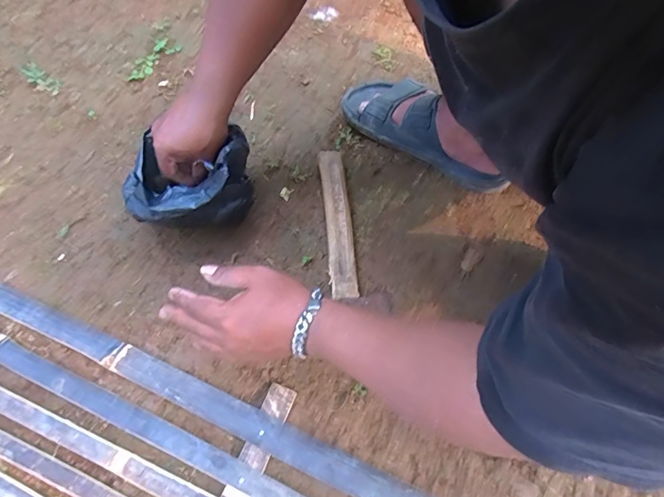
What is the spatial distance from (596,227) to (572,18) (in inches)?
3.68

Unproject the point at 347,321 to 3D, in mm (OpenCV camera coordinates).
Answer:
(14, 64, 396)

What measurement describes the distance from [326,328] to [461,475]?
0.271 metres

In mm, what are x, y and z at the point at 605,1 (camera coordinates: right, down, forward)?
(116, -105, 191)

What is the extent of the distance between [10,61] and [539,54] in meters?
0.920

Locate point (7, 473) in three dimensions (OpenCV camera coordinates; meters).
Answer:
(-0.363, 0.252, 0.513)

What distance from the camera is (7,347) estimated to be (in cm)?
57.1

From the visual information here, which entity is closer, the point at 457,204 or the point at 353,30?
the point at 457,204

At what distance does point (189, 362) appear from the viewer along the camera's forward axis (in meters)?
0.573

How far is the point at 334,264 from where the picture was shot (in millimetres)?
611

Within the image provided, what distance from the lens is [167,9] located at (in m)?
0.867

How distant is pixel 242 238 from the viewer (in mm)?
647

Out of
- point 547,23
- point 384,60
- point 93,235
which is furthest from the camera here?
point 384,60

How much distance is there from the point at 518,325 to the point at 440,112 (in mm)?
451

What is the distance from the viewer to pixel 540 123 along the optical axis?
0.213 m

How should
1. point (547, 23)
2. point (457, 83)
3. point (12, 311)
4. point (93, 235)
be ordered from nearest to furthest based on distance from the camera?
point (547, 23) → point (457, 83) → point (12, 311) → point (93, 235)

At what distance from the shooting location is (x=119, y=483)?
512 mm

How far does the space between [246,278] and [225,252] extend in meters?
0.214

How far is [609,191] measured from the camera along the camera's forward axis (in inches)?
7.34

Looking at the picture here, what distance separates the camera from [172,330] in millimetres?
589

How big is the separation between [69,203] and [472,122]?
1.987 ft

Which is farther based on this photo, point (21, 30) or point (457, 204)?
point (21, 30)
